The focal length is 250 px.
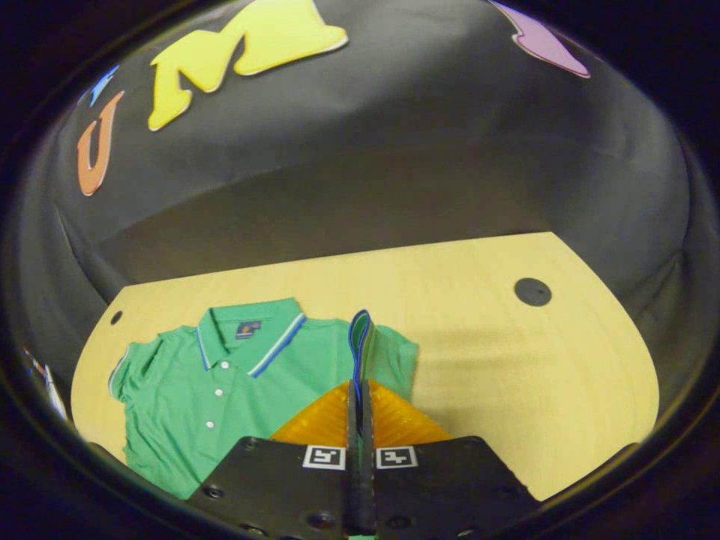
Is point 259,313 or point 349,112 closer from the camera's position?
point 349,112

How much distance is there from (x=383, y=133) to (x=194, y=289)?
1.464ft

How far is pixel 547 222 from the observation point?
0.315m

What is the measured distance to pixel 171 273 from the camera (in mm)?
422

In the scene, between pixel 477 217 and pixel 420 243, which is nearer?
pixel 477 217

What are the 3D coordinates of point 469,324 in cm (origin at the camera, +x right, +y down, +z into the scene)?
(12.2, 6.8, 24.2)

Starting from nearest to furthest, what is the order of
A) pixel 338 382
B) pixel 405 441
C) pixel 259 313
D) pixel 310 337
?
pixel 405 441
pixel 338 382
pixel 310 337
pixel 259 313

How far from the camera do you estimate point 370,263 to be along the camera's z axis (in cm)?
36.6

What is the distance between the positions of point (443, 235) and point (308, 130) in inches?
10.23

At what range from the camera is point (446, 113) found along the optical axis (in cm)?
20.6

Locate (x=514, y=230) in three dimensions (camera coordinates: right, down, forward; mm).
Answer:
(260, -77, 340)

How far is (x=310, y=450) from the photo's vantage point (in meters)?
0.057

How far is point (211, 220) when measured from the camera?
329 millimetres

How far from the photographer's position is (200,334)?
275 mm

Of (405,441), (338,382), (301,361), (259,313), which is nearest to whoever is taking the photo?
(405,441)

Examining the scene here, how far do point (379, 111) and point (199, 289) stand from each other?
17.61 inches

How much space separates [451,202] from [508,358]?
0.239 m

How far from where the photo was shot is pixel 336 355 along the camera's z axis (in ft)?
0.794

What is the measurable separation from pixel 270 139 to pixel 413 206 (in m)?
0.216

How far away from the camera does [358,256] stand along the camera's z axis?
387mm

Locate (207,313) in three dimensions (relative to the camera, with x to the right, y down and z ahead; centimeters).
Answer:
(-23.1, 7.3, 30.6)

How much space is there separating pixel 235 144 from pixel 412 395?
38.4 centimetres
